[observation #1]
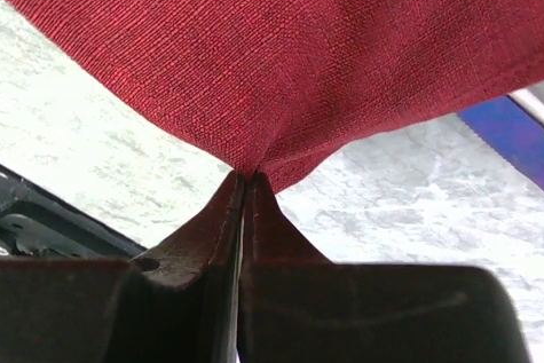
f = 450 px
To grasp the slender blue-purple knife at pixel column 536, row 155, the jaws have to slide right.
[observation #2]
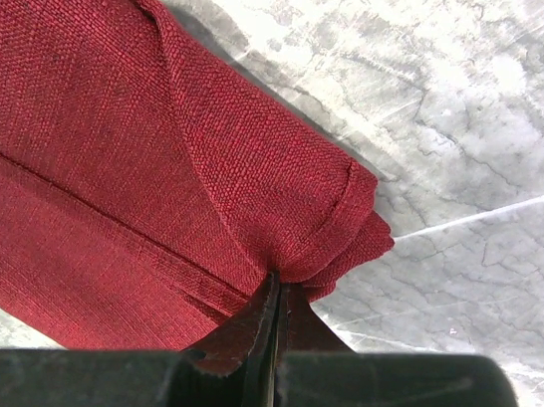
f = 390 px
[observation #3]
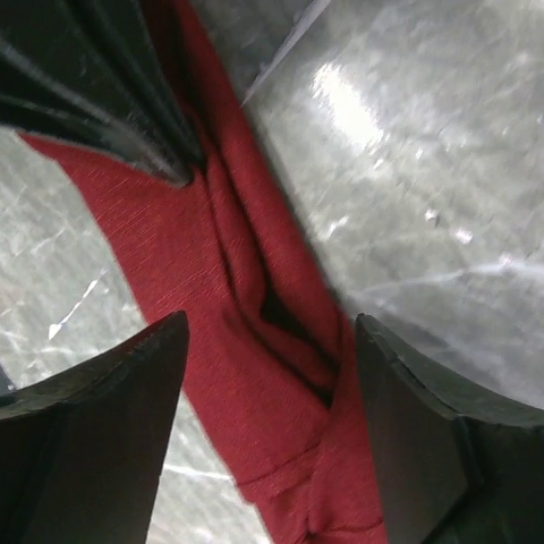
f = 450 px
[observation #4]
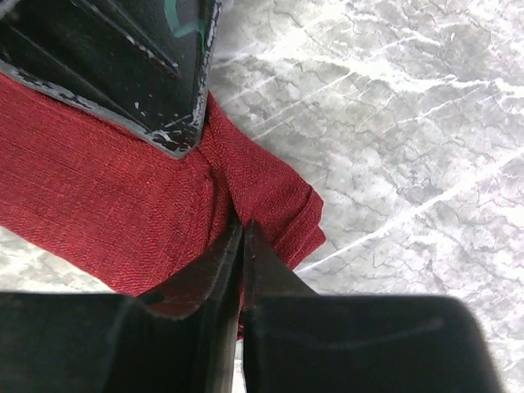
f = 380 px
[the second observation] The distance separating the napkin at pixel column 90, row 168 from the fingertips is 8.0 centimetres.
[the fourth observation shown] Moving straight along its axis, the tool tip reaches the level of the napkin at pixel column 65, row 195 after 1.0 centimetres.
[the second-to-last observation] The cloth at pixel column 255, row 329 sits 1.7 centimetres from the gripper's fingertips.
